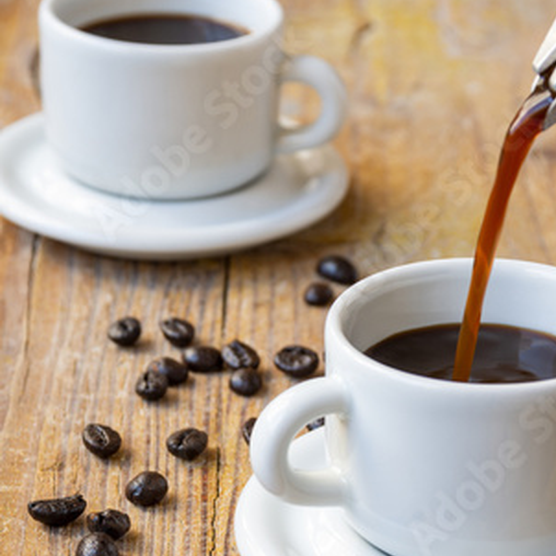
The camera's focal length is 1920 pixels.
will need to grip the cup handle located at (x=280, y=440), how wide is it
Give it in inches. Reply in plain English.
A gripper closing on the cup handle located at (x=280, y=440) needs an opening of about 0.7 in.
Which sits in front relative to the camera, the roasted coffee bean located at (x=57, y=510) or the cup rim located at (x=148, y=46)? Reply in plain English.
From the camera's viewpoint, the closer of the roasted coffee bean located at (x=57, y=510) and the cup rim located at (x=148, y=46) is the roasted coffee bean.
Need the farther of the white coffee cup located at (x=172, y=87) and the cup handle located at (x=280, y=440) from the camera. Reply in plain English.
Of the white coffee cup located at (x=172, y=87) and the cup handle located at (x=280, y=440), the more remote from the camera is the white coffee cup.
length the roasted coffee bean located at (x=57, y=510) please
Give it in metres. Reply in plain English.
The physical length of the roasted coffee bean located at (x=57, y=510) comes to roughly 0.012 m.
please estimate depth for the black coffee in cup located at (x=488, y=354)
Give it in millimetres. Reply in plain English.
The black coffee in cup located at (x=488, y=354) appears at a camera distance of 406 mm.
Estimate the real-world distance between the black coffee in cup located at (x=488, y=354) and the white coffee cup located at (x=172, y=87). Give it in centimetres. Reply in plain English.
distance from the black coffee in cup located at (x=488, y=354) to the white coffee cup located at (x=172, y=87) is roughly 14.8 cm
